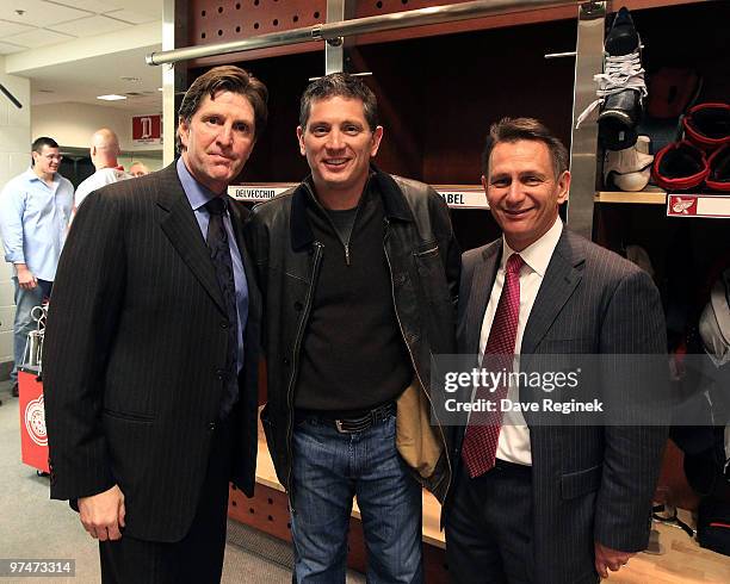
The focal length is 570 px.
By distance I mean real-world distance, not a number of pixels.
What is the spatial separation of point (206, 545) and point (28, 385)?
2062mm

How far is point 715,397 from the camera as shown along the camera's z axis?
1.78 meters

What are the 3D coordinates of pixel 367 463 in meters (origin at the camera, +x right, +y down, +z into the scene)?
(0.01, 0.46, 1.55)

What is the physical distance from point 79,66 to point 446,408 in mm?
6489

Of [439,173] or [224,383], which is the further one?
[439,173]

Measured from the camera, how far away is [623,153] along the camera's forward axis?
166 cm

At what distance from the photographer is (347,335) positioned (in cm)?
151

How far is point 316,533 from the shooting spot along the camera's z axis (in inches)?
63.3

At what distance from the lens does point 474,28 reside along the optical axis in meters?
1.85

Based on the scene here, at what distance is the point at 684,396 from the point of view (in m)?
1.83

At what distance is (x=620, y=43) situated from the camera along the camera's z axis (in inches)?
59.4

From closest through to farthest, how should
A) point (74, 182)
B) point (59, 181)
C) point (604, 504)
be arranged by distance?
1. point (604, 504)
2. point (59, 181)
3. point (74, 182)

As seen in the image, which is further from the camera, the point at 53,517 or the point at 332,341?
the point at 53,517

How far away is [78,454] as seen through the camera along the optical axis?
4.21 feet

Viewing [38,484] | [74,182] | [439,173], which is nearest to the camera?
[439,173]

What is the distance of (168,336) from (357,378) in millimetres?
484

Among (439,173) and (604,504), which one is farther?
(439,173)

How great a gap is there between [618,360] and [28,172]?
5.28 m

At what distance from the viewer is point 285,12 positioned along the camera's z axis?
2.30m

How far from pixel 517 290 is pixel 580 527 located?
0.57 meters

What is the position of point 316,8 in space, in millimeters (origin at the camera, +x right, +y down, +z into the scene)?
(-189, -1107, 2236)

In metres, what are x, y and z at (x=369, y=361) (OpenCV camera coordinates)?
(0.01, 0.18, 1.51)

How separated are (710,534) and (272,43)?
233cm
